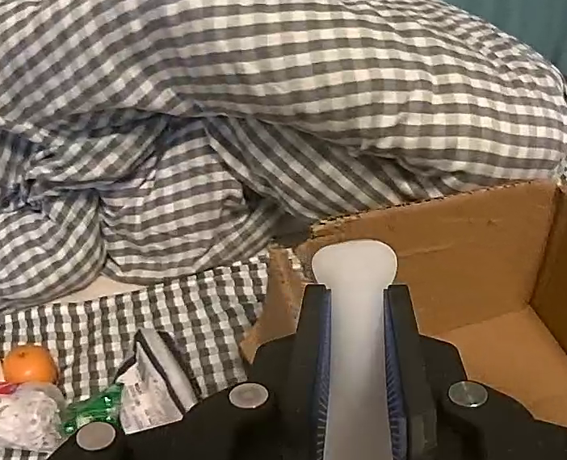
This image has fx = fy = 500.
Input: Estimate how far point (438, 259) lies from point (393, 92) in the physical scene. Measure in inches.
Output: Approx. 5 in
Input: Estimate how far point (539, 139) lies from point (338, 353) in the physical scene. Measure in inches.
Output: Approx. 13 in
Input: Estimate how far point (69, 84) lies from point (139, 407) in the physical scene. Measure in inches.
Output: Approx. 11 in
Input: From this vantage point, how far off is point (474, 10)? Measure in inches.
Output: Approx. 61 in
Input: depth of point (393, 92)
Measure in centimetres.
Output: Approx. 35 cm
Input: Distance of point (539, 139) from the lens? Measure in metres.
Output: Approx. 0.37 m
